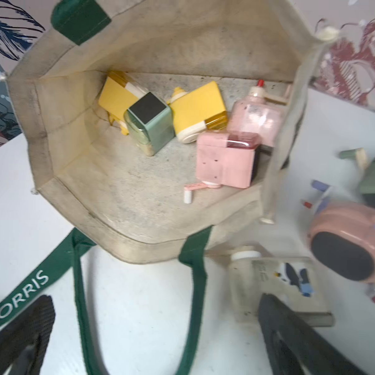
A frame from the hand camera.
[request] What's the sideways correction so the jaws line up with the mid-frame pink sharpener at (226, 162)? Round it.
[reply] right: 0.09 m
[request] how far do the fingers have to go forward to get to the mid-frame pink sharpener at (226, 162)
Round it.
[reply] 0.20 m
